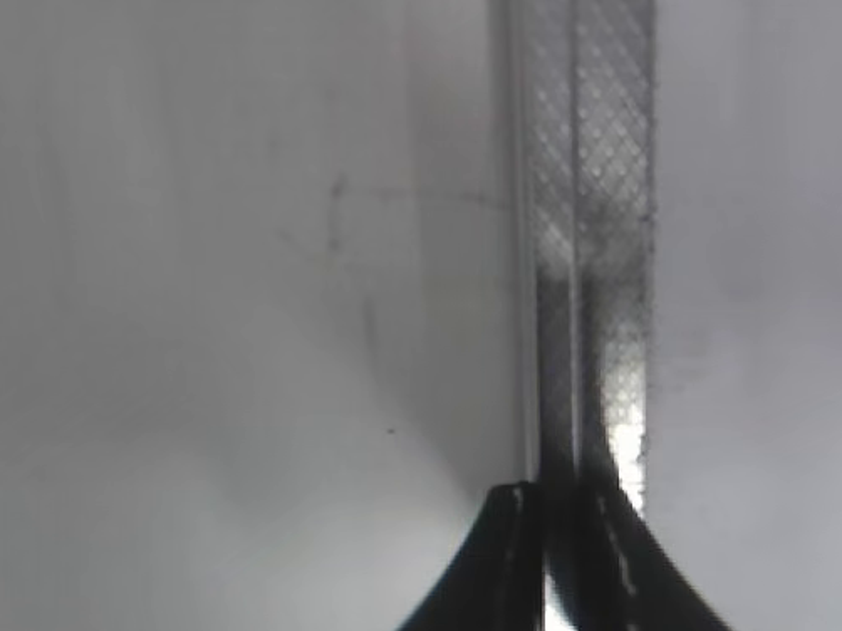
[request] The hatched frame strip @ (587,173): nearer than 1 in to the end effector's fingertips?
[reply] No.
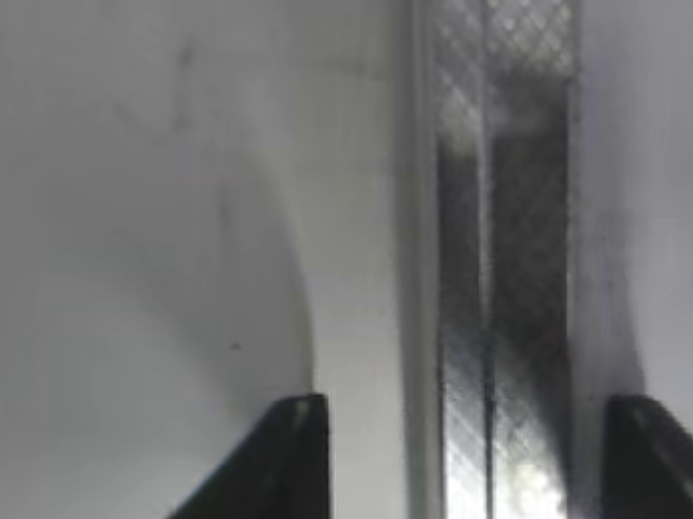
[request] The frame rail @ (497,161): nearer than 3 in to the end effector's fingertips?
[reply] Yes.
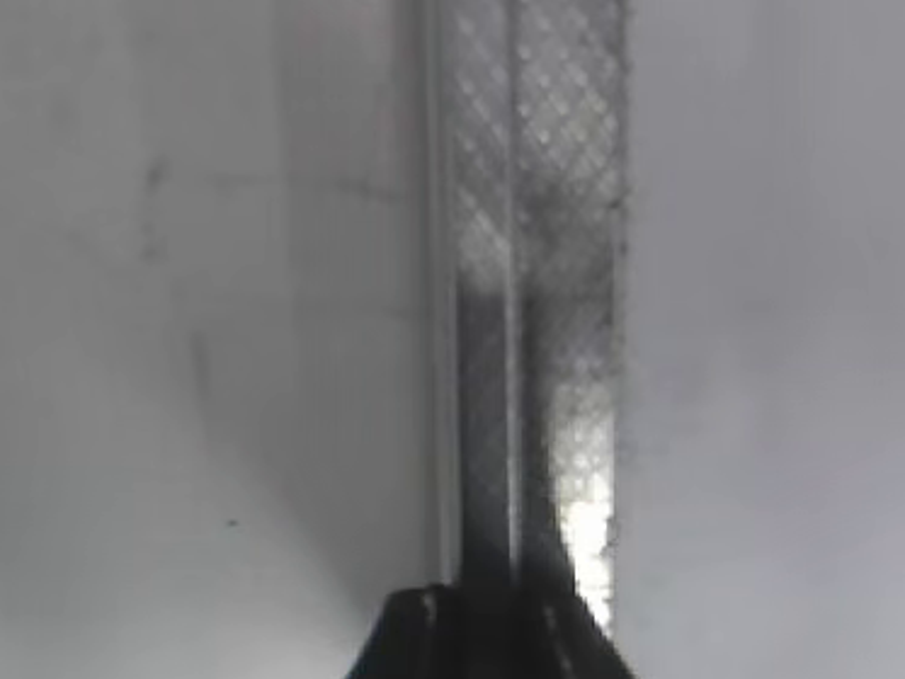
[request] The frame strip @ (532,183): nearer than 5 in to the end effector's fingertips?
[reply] Yes.
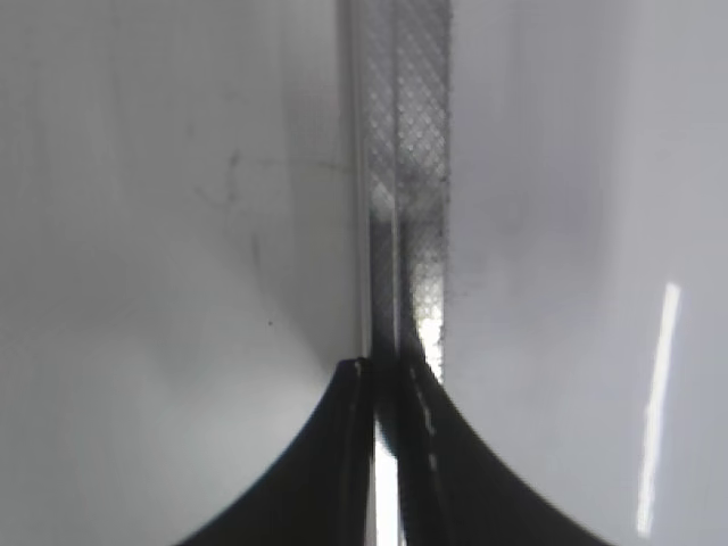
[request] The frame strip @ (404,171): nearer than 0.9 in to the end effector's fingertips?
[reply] No.
